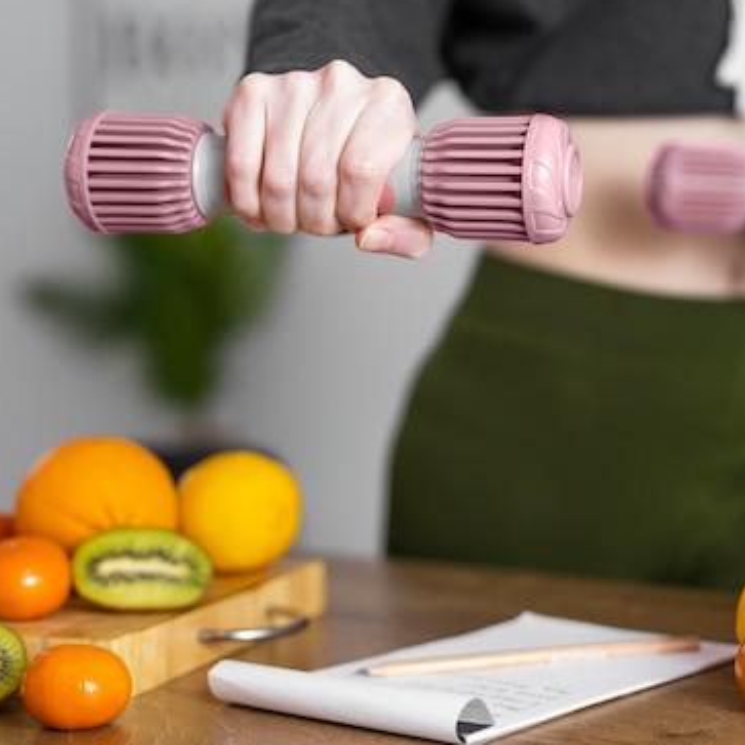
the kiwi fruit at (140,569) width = 0.04 m
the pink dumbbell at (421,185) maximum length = 0.24 m
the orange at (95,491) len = 0.08 m
